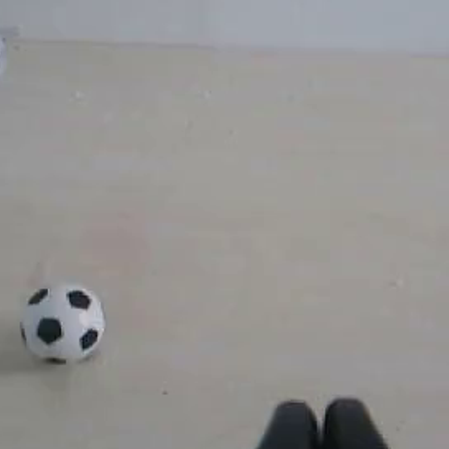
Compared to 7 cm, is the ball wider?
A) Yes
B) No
B) No

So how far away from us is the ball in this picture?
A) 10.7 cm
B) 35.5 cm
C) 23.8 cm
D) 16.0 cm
B) 35.5 cm

